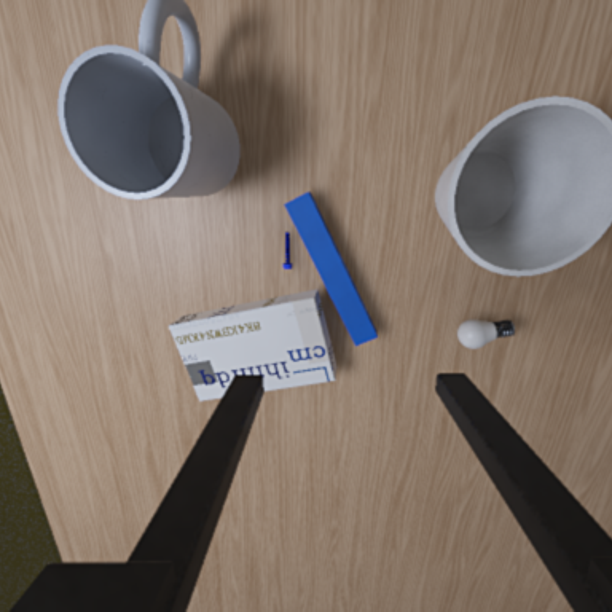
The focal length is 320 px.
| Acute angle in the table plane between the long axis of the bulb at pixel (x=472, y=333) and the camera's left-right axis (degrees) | 15 |
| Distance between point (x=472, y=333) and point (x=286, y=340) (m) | 0.146 |
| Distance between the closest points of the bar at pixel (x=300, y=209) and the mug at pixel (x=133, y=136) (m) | 0.045 |
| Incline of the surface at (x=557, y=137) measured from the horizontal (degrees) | 81 |
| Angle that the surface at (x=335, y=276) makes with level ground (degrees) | 1 |
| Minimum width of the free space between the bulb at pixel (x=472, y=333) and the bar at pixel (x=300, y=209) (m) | 0.065 |
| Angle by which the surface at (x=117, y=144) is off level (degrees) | 90 |
